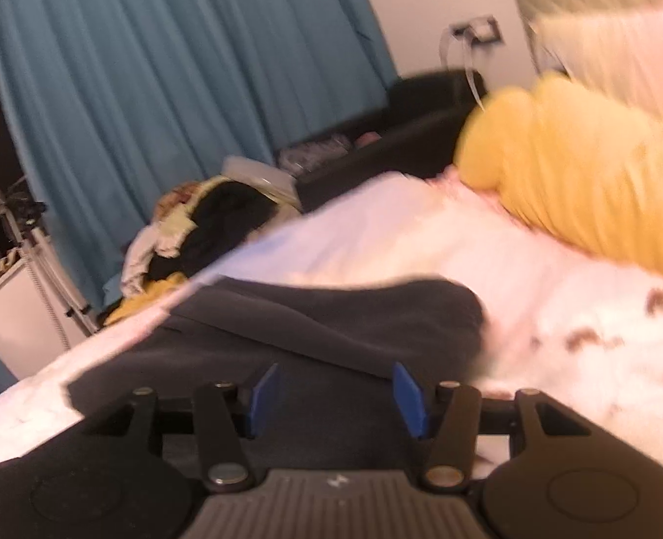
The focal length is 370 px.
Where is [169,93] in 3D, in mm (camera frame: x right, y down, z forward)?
(-699, -763, 1344)

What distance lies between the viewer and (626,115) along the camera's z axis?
1.150 feet

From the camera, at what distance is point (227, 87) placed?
141.3 cm

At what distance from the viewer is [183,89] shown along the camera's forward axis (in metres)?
1.356

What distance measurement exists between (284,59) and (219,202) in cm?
77.1

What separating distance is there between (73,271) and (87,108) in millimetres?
707

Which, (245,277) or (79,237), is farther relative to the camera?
(79,237)

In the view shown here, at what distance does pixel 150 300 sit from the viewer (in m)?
1.124

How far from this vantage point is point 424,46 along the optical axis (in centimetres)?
128.5

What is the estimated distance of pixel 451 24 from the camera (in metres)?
1.060

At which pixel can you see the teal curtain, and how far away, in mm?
(158, 91), 1321 mm

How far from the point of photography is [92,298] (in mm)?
1298

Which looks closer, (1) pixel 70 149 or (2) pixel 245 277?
(2) pixel 245 277

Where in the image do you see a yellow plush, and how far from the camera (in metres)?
(605, 185), 0.349 metres

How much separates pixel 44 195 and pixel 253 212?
97.2cm

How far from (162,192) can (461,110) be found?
1.253 metres

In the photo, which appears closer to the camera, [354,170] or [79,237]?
[354,170]

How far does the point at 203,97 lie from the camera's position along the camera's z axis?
1.389 metres

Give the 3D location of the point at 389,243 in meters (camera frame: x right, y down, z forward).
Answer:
(0.077, -0.035, 0.486)
